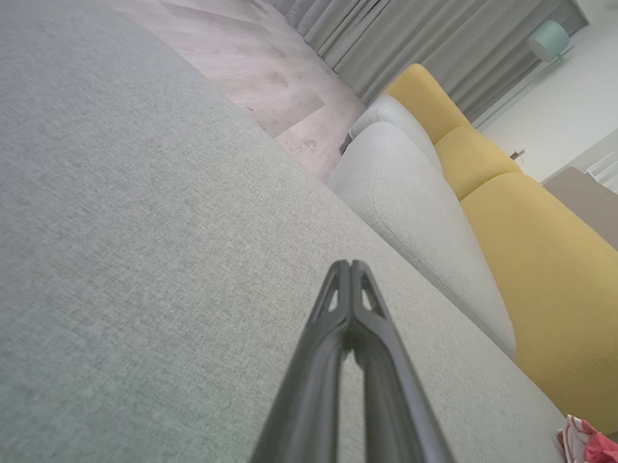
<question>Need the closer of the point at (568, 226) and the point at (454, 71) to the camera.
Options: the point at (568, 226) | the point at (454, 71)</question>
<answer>the point at (568, 226)</answer>
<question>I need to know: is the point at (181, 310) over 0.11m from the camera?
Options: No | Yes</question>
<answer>Yes</answer>
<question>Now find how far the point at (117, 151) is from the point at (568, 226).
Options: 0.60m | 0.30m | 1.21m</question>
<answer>1.21m</answer>
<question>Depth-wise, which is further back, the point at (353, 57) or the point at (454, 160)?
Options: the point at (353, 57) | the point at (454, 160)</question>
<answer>the point at (353, 57)</answer>
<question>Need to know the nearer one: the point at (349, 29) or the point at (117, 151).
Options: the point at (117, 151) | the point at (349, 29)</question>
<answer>the point at (117, 151)</answer>
